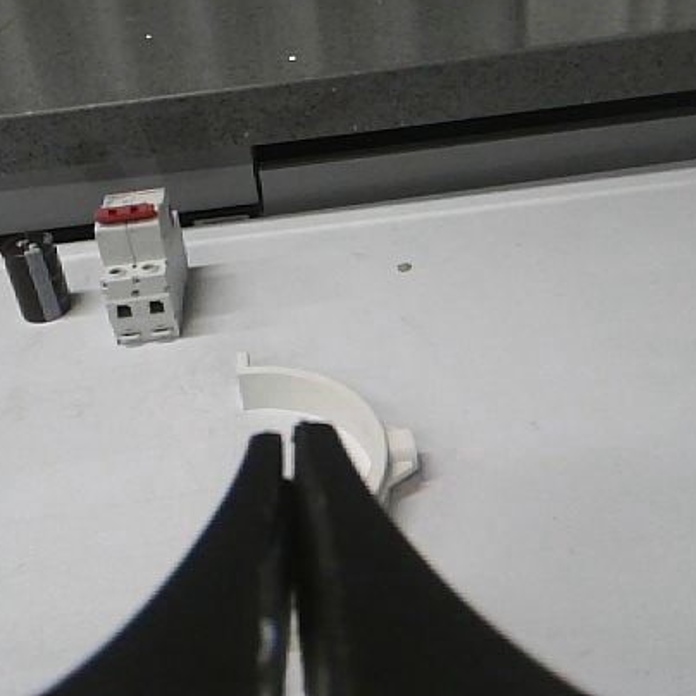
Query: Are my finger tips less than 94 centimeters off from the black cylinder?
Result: Yes
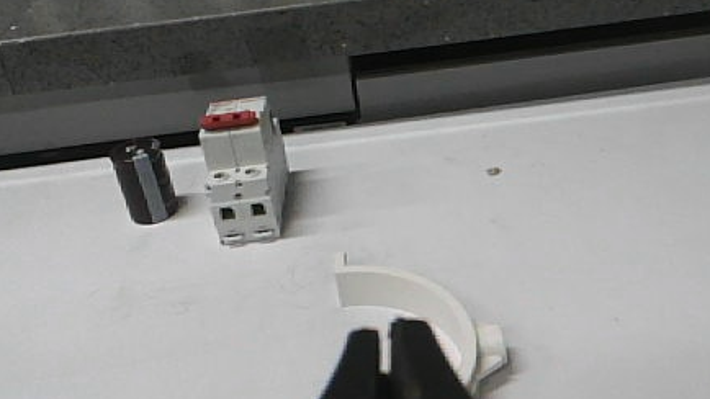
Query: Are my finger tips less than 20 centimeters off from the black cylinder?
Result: No
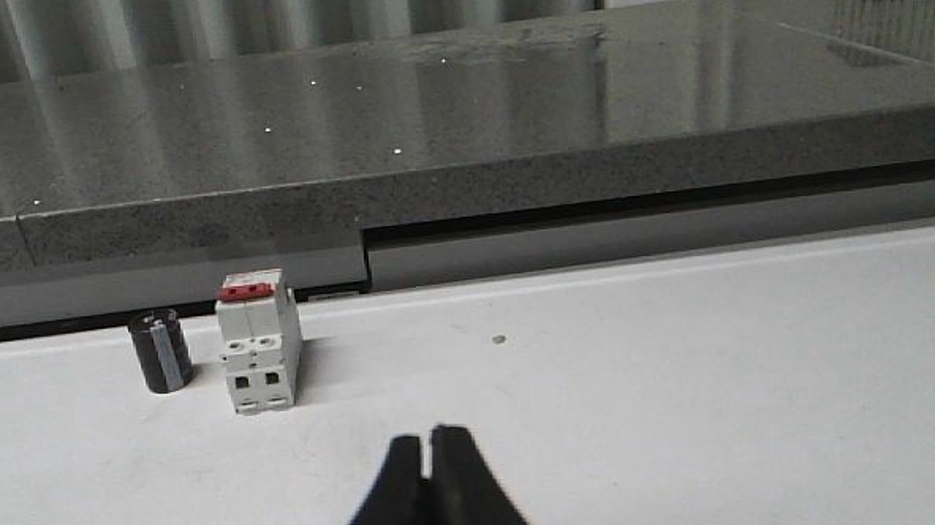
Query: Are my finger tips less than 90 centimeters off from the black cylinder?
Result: Yes
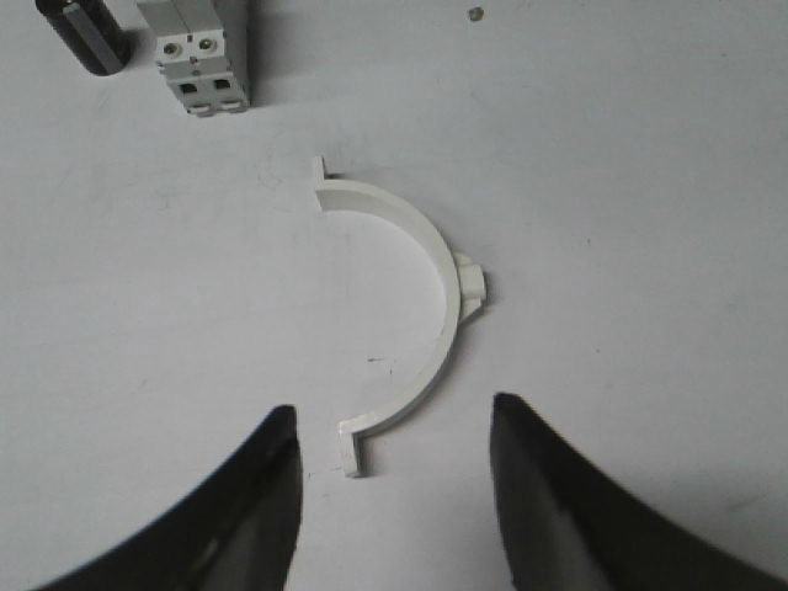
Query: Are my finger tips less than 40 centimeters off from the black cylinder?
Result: Yes
